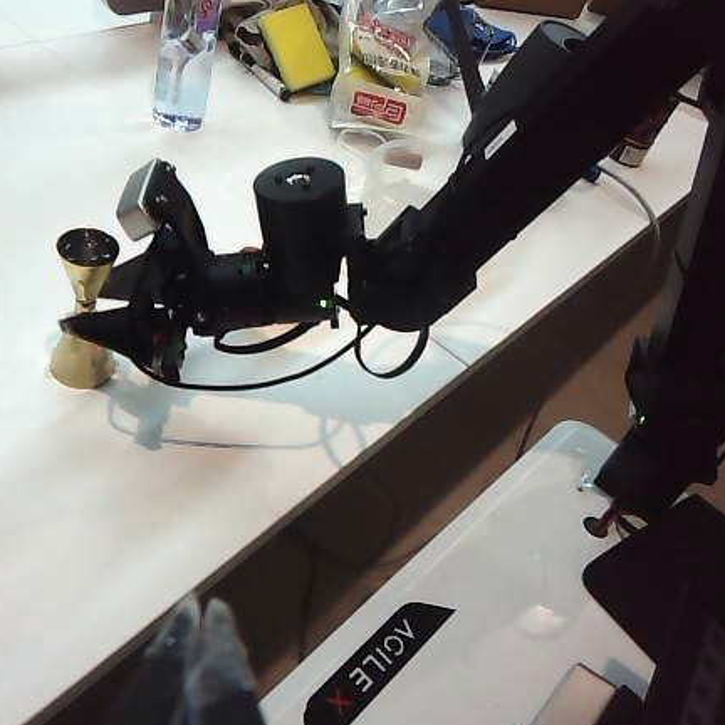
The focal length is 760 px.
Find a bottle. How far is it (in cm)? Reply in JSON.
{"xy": [187, 32], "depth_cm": 83.4}
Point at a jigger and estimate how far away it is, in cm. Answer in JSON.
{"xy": [84, 307], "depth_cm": 56.7}
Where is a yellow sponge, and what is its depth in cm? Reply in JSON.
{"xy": [297, 42], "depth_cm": 102.2}
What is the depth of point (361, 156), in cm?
94.8
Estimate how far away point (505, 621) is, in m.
0.540
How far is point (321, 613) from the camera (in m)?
1.297
